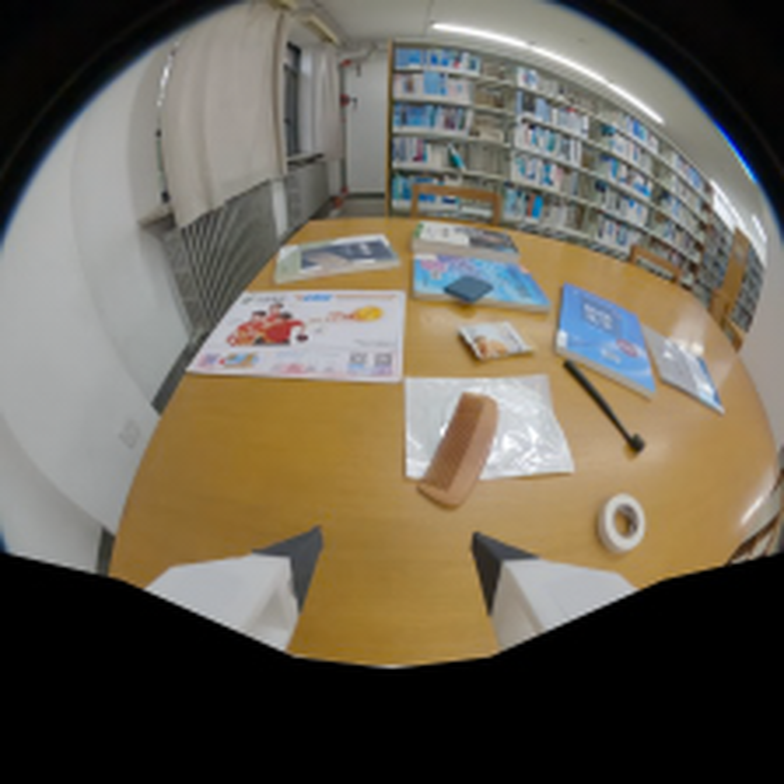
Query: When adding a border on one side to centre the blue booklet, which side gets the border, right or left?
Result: right
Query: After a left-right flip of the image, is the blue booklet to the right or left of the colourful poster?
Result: left
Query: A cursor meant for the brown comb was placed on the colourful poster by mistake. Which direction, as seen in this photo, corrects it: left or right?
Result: right
